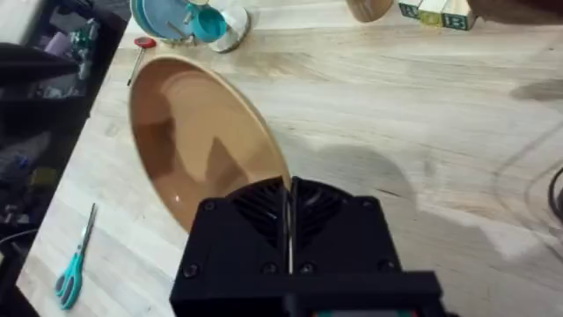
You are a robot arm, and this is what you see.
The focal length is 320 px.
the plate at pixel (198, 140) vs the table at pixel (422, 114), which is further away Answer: the table
